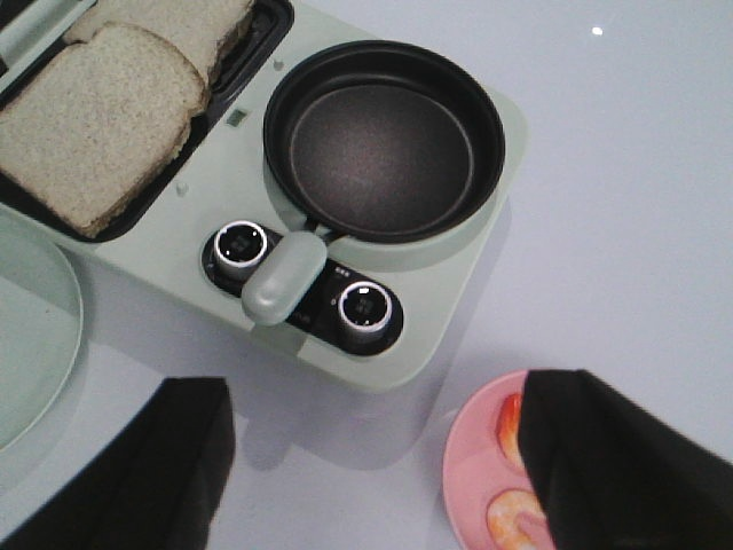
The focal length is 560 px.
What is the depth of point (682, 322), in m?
0.431
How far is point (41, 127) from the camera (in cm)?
36.3
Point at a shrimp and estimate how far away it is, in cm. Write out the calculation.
Position in the image: (507, 424)
Opposite edges: (508, 397), (510, 463)
Size in the image = √((510 - 508)² + (463 - 397)²) = 66 px
Physical size ≈ 4.4 cm
Distance from the camera = focal length × physical size / size in the image = 560 × 4.4 / 66 = 37.3 cm
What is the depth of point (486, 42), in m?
0.531
